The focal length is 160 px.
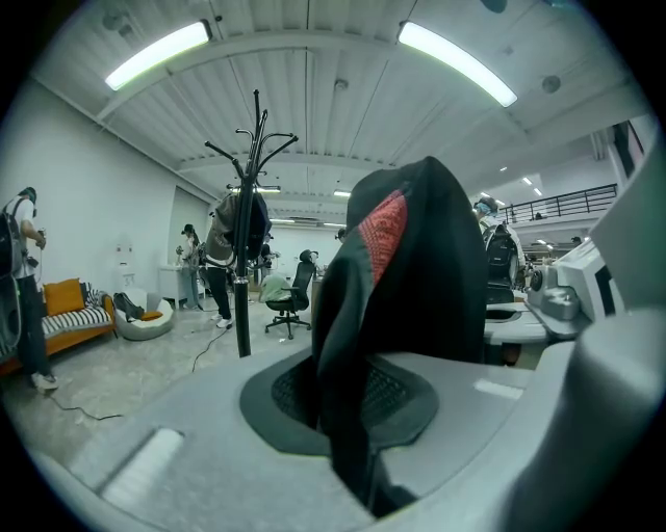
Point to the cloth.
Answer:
(416, 271)

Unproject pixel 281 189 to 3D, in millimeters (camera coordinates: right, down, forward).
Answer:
(-1365, -1994, 3918)

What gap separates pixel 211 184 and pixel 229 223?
425.2 cm

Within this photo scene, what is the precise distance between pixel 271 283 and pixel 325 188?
2859mm

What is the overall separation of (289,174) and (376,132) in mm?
2022

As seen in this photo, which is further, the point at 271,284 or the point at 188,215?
the point at 188,215

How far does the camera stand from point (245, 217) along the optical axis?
54.0 centimetres

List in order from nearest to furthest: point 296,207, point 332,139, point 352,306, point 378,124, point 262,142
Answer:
point 352,306 → point 262,142 → point 378,124 → point 332,139 → point 296,207

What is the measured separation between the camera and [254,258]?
0.584 meters

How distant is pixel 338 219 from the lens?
4.700 meters

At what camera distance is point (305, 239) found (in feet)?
15.043

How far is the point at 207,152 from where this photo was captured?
80.84 inches

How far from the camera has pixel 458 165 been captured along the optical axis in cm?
221.8

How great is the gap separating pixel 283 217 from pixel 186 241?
270.5 centimetres

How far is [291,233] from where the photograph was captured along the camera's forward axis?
14.884 feet

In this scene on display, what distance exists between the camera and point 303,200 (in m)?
4.195

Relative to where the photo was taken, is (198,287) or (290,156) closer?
(290,156)

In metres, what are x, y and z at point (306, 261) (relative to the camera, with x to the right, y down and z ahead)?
(-0.399, -0.028, 2.425)
